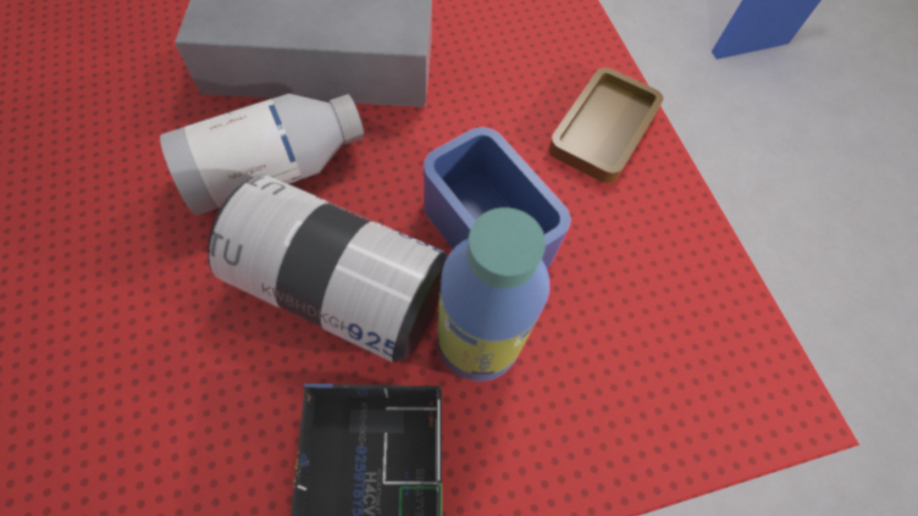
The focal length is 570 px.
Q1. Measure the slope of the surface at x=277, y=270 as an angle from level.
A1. about 42 degrees

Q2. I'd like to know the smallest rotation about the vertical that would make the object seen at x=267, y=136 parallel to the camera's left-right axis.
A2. about 25 degrees

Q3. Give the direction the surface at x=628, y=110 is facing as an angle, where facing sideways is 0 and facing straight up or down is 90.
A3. about 90 degrees

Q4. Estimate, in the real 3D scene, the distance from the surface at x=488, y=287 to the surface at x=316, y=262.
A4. about 10.0 centimetres

